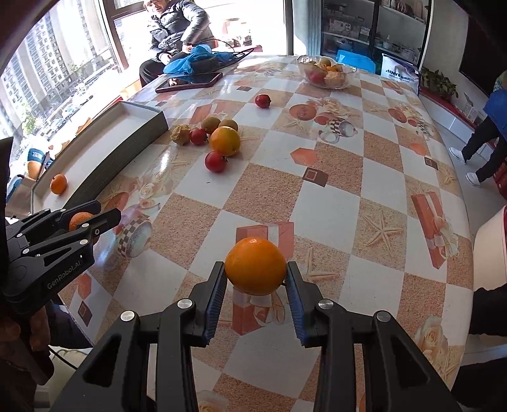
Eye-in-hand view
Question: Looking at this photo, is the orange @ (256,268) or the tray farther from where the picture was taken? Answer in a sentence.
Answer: Depth comparison of the orange @ (256,268) and the tray: the farther is the tray.

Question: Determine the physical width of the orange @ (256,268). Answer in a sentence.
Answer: The width of the orange @ (256,268) is 0.033 m.

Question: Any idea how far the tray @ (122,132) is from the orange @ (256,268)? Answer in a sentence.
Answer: The distance of the tray @ (122,132) from the orange @ (256,268) is about 0.363 m.

